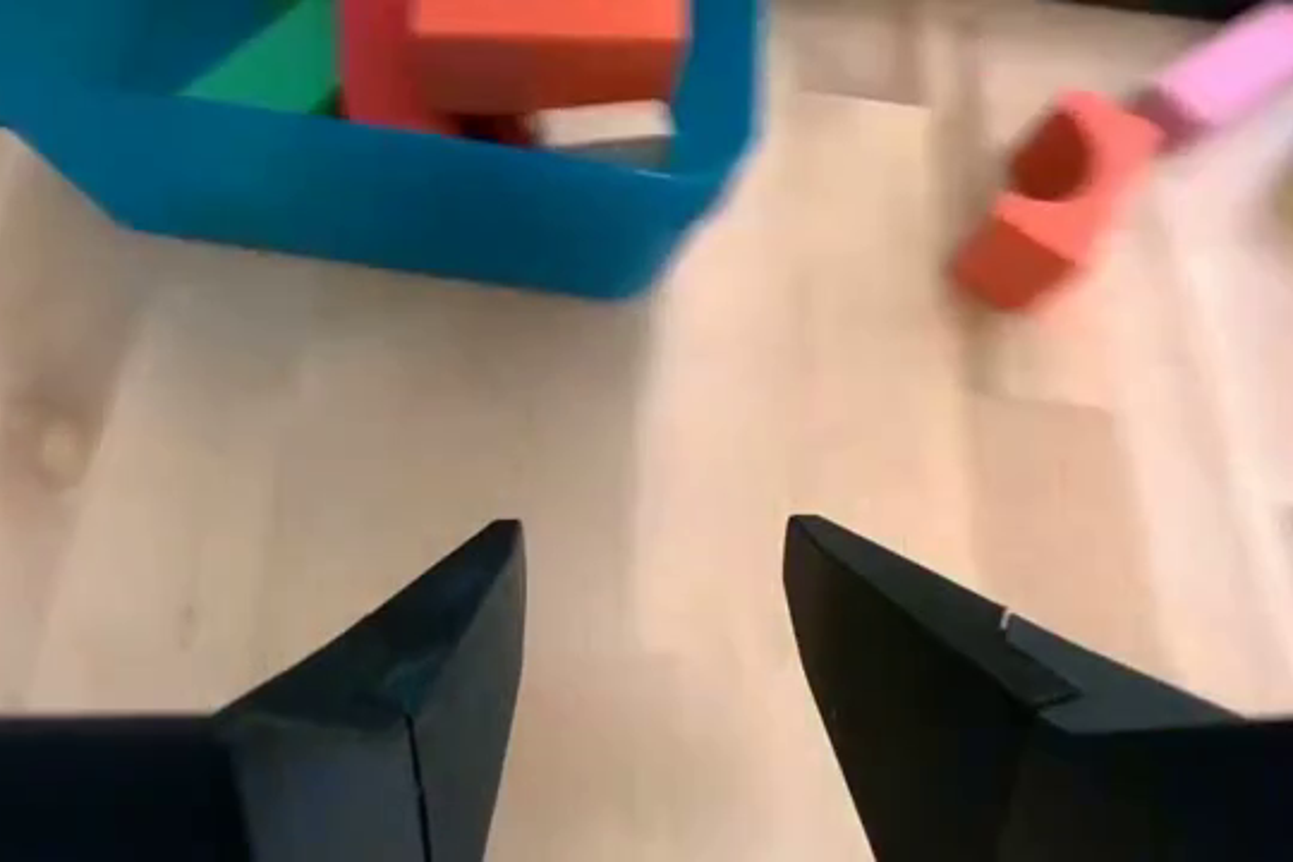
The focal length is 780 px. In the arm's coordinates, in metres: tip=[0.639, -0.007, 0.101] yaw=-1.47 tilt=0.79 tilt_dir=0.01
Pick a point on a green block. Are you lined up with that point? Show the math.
Green block: pixel (290, 61)
Spot straight below the gripper: (581, 651)
Error right in the picture ≈ -0.083 m
Error up in the picture ≈ 0.147 m
Picture right, in the arm's axes = (cos(yaw), sin(yaw)) = (cos(-1.47), sin(-1.47)) = (0.101, -0.995)
Picture up, in the arm's axes = (-sin(yaw), cos(yaw)) = (0.995, 0.101)
Move = error right * picture right + error up * picture up = -0.083 * (0.101, -0.995) + 0.147 * (0.995, 0.101) = (0.138, 0.097) m
New position = tip + move = (0.639, -0.007) + (0.138, 0.097) = (0.777, 0.090) m
Length of the move = sqrt(0.138^2 + 0.097^2) = 0.169 m
Lined up (within 0.02 m)? 0.169 >= 0.02, so no
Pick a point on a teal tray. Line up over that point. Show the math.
Teal tray: pixel (410, 202)
Spot straight below the gripper: (581, 651)
Error right in the picture ≈ -0.045 m
Error up in the picture ≈ 0.097 m
Picture right, in the arm's axes = (cos(yaw), sin(yaw)) = (cos(-1.47), sin(-1.47)) = (0.101, -0.995)
Picture up, in the arm's axes = (-sin(yaw), cos(yaw)) = (0.995, 0.101)
Move = error right * picture right + error up * picture up = -0.045 * (0.101, -0.995) + 0.097 * (0.995, 0.101) = (0.092, 0.055) m
New position = tip + move = (0.639, -0.007) + (0.092, 0.055) = (0.731, 0.048) m
Length of the move = sqrt(0.092^2 + 0.055^2) = 0.107 m
Lined up before moving (within 0.02 m)? 0.107 >= 0.02, so no
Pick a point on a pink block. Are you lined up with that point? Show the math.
Pink block: pixel (1246, 61)
Spot straight below the gripper: (581, 651)
Error right in the picture ≈ 0.226 m
Error up in the picture ≈ 0.192 m
Picture right, in the arm's axes = (cos(yaw), sin(yaw)) = (cos(-1.47), sin(-1.47)) = (0.101, -0.995)
Picture up, in the arm's axes = (-sin(yaw), cos(yaw)) = (0.995, 0.101)
Move = error right * picture right + error up * picture up = 0.226 * (0.101, -0.995) + 0.192 * (0.995, 0.101) = (0.214, -0.205) m
New position = tip + move = (0.639, -0.007) + (0.214, -0.205) = (0.853, -0.212) m
Length of the move = sqrt(0.214^2 + (-0.205)^2) = 0.296 m
Lined up (within 0.02 m)? 0.296 >= 0.02, so no
